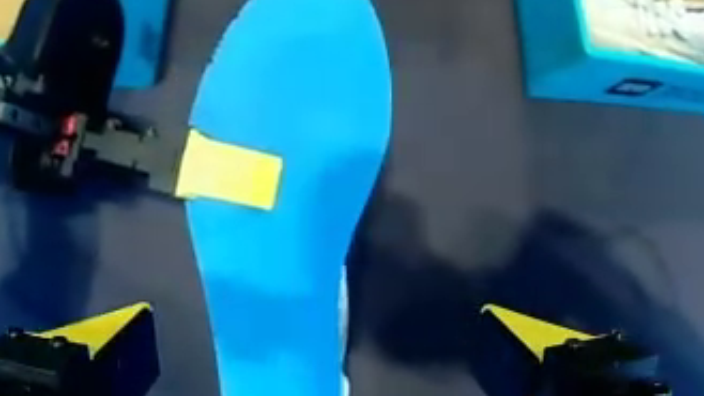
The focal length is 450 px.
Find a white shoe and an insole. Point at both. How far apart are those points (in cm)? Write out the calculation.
White shoe: at (636, 18), depth ~ 38.4 cm
Insole: at (294, 88), depth ~ 19.6 cm
Difference across the image ~ 37.4 cm
Depth difference = 38.4 - 19.6 = 18.8 cm
Distance = sqrt(difference across the image**2 + depth difference**2) = sqrt(37.4**2 + 18.8**2) = 41.9 cm
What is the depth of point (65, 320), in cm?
43.5
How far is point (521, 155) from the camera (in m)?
0.450
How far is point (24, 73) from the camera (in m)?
0.173
